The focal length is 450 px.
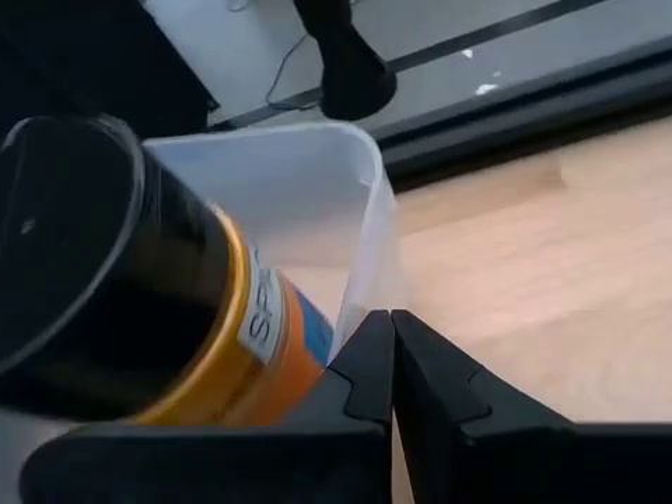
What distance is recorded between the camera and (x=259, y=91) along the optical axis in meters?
1.688

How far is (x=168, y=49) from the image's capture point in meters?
1.482

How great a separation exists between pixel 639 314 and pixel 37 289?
14.9 cm

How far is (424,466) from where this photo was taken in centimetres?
7.3

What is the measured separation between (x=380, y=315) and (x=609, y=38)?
1.489m

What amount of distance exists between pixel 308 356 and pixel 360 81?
1.363m

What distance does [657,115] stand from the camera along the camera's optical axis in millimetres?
154

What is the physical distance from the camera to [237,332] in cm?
8.9

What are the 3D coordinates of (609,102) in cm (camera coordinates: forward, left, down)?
(15.1, -9.2, -5.0)

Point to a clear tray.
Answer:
(308, 167)

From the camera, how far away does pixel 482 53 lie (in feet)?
4.515

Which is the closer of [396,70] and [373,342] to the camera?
[373,342]

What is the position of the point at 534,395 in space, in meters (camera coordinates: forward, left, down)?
(0.130, -0.057, 0.042)

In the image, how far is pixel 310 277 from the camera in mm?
174

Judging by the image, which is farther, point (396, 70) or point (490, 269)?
point (396, 70)

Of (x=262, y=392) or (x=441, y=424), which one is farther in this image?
(x=262, y=392)

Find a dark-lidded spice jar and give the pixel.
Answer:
(156,303)

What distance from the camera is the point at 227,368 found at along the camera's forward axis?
8.8cm

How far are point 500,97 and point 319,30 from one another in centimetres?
121.4
